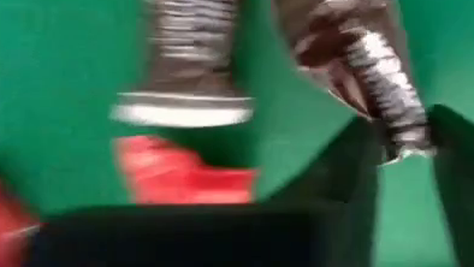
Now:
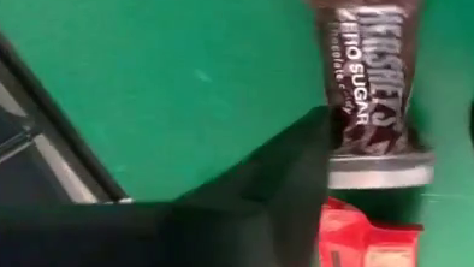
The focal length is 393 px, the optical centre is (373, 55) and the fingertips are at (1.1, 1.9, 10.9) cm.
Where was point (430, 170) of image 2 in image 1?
[243, 112]
